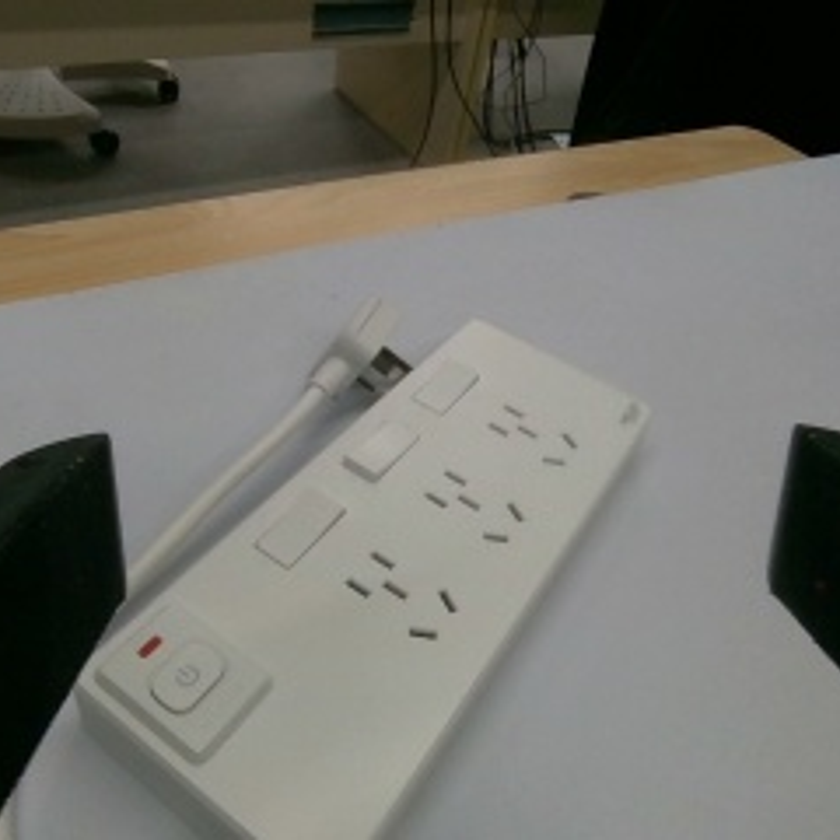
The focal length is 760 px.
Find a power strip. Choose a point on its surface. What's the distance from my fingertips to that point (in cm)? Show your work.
Where the fingertips would meet: at (433, 470), depth ≈ 11.4 cm
Power strip: at (278, 691), depth ≈ 20.0 cm
Ahead = object depth - fingertip depth = 20.0 - 11.4 = 8.6 cm
Right of the fingertips ≈ -3.3 cm
Down from the fingertips ≈ 6.4 cm
Total distance = √(ahead² + right² + down²) = √(8.6² + (-3.3)² + 6.4²) = 11.2 cm
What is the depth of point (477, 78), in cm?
158.6
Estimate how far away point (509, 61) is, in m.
1.834
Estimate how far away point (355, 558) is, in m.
0.232
